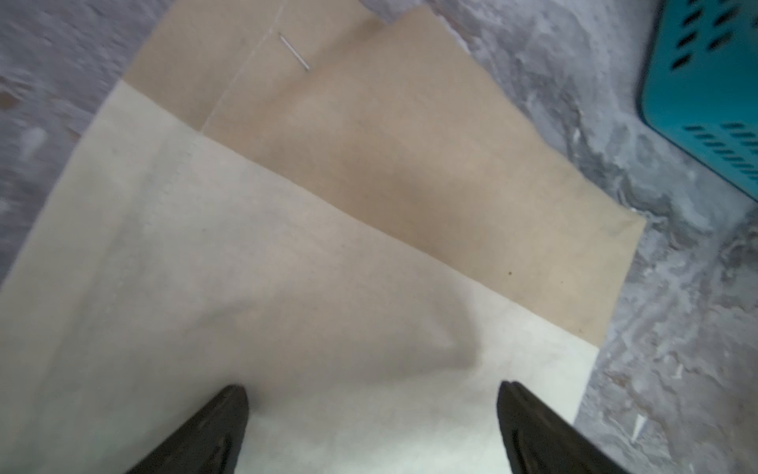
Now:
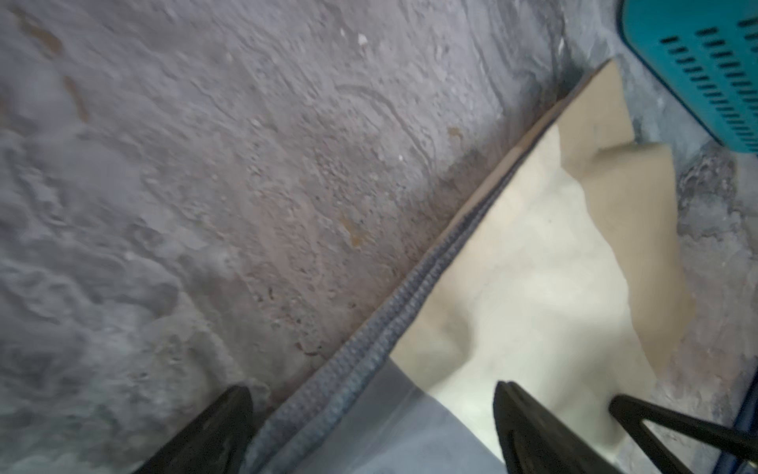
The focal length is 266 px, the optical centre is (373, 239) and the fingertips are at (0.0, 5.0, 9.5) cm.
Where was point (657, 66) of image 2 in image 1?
[684, 145]
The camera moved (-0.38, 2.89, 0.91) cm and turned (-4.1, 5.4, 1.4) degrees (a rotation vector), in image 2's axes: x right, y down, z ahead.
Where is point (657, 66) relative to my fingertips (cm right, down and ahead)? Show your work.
Same point in image 1: (684, 145)
Lens distortion: small, but non-square pixels can throw off triangulation
Depth by eye ≈ 15.6 cm
Right of the camera ≈ 16.7 cm
Down from the camera ≈ -9.6 cm
From the fingertips = (right, down, depth) - fingertips = (16.7, -9.6, 15.6) - (0.0, 5.0, 9.5) = (16.7, -14.6, 6.1) cm
Between the fingers? no
